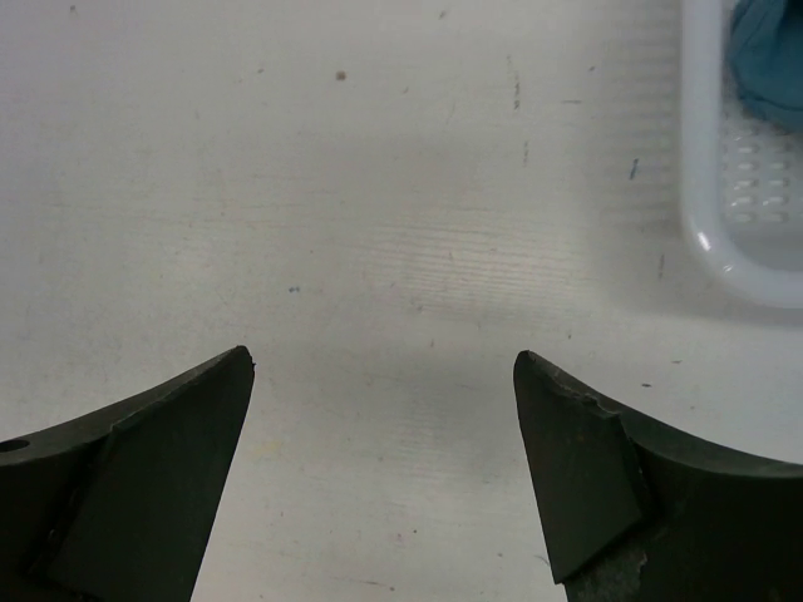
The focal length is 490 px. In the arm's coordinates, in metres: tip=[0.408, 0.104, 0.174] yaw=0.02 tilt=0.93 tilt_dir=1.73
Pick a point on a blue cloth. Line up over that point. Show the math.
Blue cloth: pixel (765, 49)
Going straight down, the gripper lands at: (438, 344)
Offset right in the picture ≈ 0.165 m
Offset up in the picture ≈ 0.149 m
Picture right, in the arm's axes = (cos(yaw), sin(yaw)) = (cos(0.02), sin(0.02)) = (1.000, 0.020)
Picture up, in the arm's axes = (-sin(yaw), cos(yaw)) = (-0.020, 1.000)
Move = offset right * picture right + offset up * picture up = 0.165 * (1.000, 0.020) + 0.149 * (-0.020, 1.000) = (0.162, 0.152) m
Goal = tip + move = (0.408, 0.104) + (0.162, 0.152) = (0.570, 0.256) m
Length of the move = sqrt(0.162^2 + 0.152^2) = 0.222 m
Already lined up (within 0.02 m)? 0.222 >= 0.02, so no
